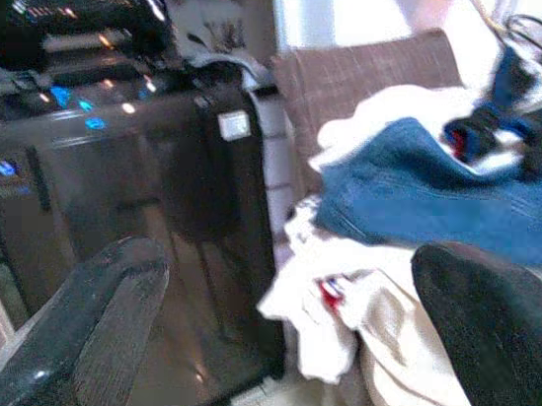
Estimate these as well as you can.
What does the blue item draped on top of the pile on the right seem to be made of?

Denim or similar fabric

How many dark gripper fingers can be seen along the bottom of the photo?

Two

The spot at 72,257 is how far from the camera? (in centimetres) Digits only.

72.4

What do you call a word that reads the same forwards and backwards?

A palindrome

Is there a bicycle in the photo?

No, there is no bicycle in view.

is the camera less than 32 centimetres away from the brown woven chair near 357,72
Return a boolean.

False

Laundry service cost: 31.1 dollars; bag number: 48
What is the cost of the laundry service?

31.1 dollars

